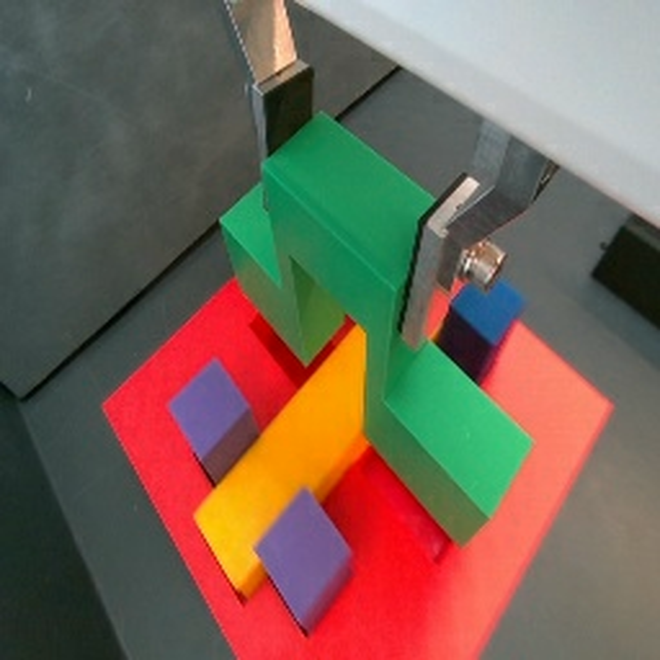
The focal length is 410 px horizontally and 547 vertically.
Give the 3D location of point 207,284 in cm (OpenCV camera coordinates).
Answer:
(-10.4, -3.3, 36.5)

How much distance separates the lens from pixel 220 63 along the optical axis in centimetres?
37.2

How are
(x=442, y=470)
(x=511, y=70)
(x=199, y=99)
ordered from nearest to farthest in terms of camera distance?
1. (x=511, y=70)
2. (x=442, y=470)
3. (x=199, y=99)

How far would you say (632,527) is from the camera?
26.7cm

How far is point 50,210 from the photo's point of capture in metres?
0.319

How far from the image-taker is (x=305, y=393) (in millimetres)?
228

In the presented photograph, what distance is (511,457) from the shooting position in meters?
0.164

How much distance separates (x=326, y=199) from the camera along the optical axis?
144mm

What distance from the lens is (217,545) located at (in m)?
0.198

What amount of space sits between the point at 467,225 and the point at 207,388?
0.142m

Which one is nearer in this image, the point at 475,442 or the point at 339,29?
the point at 475,442

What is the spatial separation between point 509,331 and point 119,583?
274 millimetres

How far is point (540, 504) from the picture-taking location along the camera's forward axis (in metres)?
0.225

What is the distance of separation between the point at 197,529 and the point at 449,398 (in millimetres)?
150

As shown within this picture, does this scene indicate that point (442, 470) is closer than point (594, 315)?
Yes

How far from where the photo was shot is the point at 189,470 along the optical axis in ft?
0.792

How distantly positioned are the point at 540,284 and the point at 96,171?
382 millimetres

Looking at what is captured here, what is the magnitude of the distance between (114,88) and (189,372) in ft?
0.662

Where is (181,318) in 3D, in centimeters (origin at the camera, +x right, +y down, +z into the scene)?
(-12.2, -0.9, 35.2)

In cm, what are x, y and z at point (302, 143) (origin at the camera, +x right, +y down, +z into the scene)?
(-0.7, -5.5, 15.7)

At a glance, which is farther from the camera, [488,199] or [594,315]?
[594,315]

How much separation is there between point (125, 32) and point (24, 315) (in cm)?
19.2

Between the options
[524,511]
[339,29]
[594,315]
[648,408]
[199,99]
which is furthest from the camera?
[339,29]
